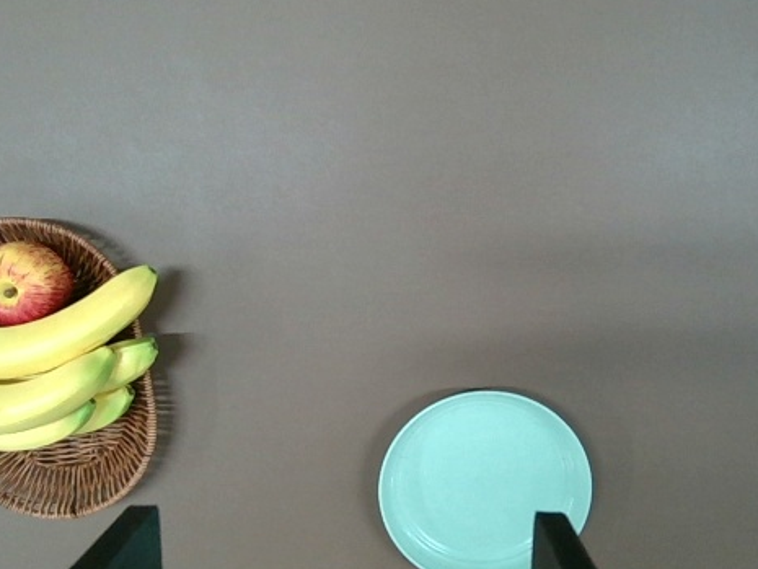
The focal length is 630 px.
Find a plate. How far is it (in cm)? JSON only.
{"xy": [483, 460], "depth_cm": 60.3}
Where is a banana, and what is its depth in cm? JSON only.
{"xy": [36, 346], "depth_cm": 50.3}
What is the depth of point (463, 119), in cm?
55.4
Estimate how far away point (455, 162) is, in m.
0.561
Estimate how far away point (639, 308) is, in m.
0.583
